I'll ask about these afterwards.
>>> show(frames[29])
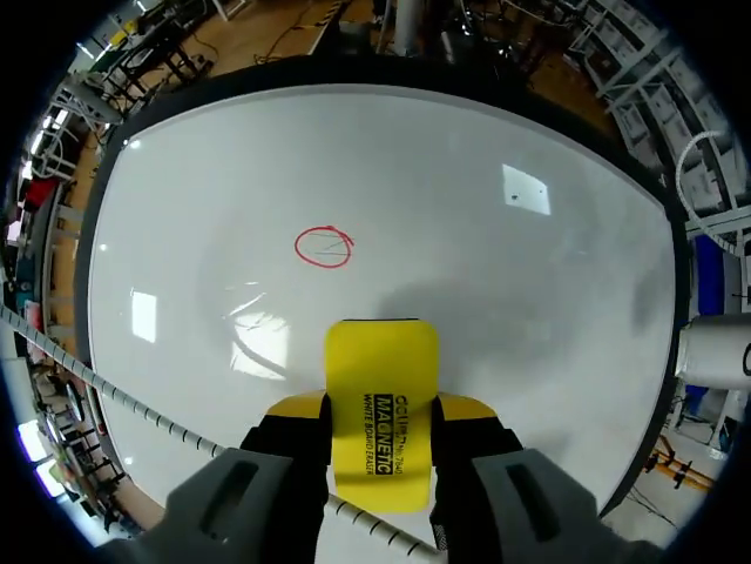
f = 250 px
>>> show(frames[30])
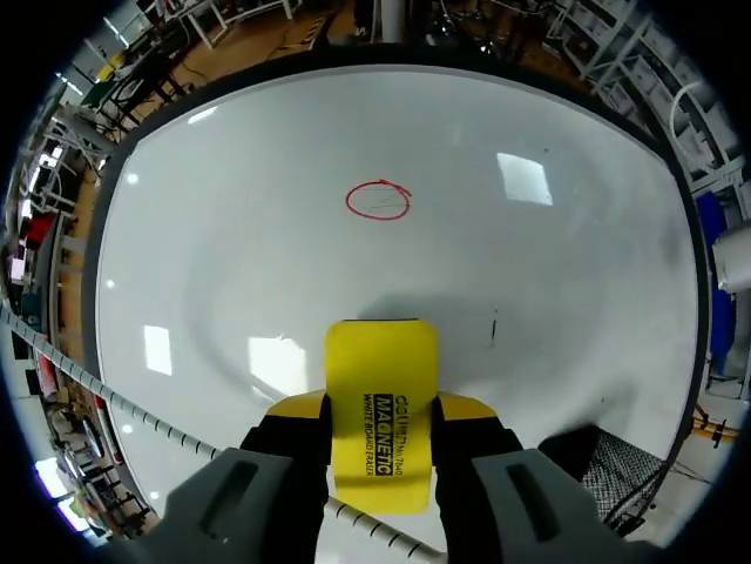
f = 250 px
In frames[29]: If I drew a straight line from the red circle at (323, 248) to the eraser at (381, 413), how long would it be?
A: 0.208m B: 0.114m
B
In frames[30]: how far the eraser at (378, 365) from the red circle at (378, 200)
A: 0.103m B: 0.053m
A
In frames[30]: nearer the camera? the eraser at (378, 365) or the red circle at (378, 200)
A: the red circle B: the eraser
B
